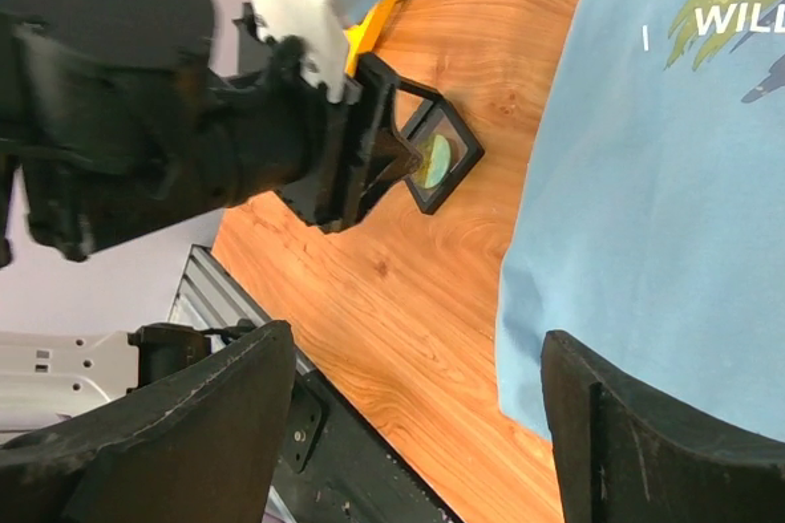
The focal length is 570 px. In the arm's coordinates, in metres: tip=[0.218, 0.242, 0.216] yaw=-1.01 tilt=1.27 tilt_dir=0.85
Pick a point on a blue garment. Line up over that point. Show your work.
Blue garment: at (759, 246)
Spot straight below the gripper: (682, 374)
Gap right in the picture ≈ 0.045 m
Gap up in the picture ≈ 0.050 m
Picture right, in the arm's axes = (cos(yaw), sin(yaw)) = (cos(-1.01), sin(-1.01)) = (0.532, -0.847)
Picture up, in the arm's axes = (-sin(yaw), cos(yaw)) = (0.847, 0.532)
Move = gap right × picture right + gap up × picture up = 0.045 × (0.532, -0.847) + 0.050 × (0.847, 0.532) = (0.066, -0.012) m
Target = tip + move = (0.218, 0.242) + (0.066, -0.012) = (0.284, 0.230) m
Distance to move = √(0.066² + (-0.012)²) = 0.067 m
Lined up to begin with (within 0.02 m)? 0.067 ≥ 0.02, so no
